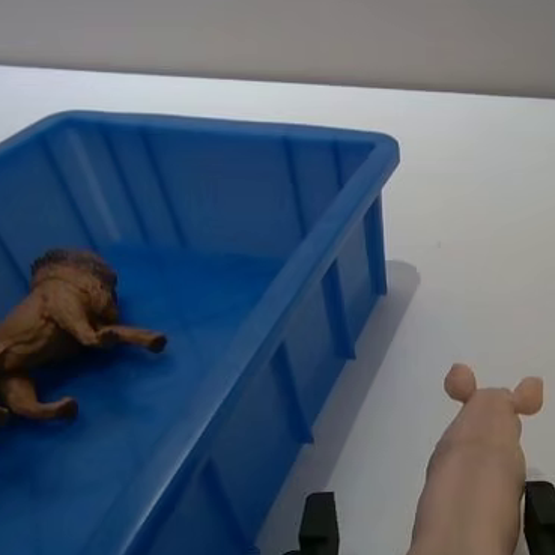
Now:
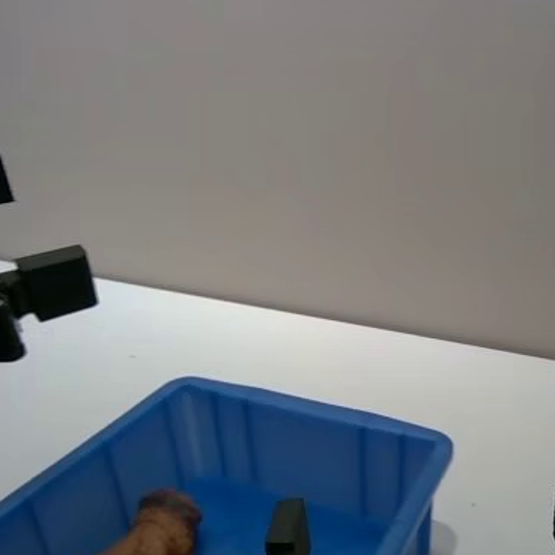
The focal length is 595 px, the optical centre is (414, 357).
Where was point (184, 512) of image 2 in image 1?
[91, 265]
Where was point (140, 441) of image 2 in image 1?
[20, 188]
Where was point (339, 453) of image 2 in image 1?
[265, 182]
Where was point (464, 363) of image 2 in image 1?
[424, 108]
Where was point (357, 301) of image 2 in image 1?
[294, 53]
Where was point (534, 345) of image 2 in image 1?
[506, 81]
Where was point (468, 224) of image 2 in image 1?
out of view
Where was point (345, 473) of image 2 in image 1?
[277, 207]
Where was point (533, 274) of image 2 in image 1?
out of view
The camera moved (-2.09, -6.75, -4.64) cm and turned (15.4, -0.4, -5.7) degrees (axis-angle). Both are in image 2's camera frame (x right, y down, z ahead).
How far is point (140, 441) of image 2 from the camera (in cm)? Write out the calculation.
Match in image 1: (20, 188)
Lens distortion: small
Without the rotation = (20, 188) rotated by (-15.4, 0.4, 5.7) degrees = (54, 317)
Parallax in y = 317 − 441 = -124 px
Pixels from centre = 317 − 357 = -40 px
Depth = (focal length × move down − pixels from centre × move ahead) / parallax = (595 × (-6.75) − (-40) × (-4.64)) / (-124) = (-4016.25 − 185.6) / (-124) = -4201.85 / (-124) = 33.9 cm
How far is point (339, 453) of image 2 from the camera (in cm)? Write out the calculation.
Match in image 1: (265, 182)
Lens distortion: small
Without the rotation = (265, 182) rotated by (-15.4, 0.4, 5.7) degrees = (285, 334)
Parallax in y = 334 − 453 = -119 px
Pixels from centre = 334 − 357 = -23 px
Depth = (focal length × move down − pixels from centre × move ahead) / parallax = (595 × (-6.75) − (-23) × (-4.64)) / (-119) = (-4016.25 − 106.72) / (-119) = -4122.97 / (-119) = 34.6 cm
